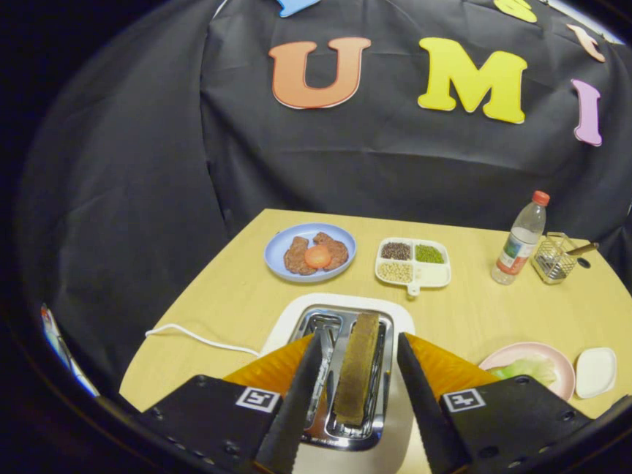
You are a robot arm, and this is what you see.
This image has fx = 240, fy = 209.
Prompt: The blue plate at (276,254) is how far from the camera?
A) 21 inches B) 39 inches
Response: A)

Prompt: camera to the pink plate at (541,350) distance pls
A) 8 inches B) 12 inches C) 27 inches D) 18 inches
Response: A)

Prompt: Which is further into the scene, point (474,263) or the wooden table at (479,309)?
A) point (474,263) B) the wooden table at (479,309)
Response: A)

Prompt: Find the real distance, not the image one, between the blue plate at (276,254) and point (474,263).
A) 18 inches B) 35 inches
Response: A)

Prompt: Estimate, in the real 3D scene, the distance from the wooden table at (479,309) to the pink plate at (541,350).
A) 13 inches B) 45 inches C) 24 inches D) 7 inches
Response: D)

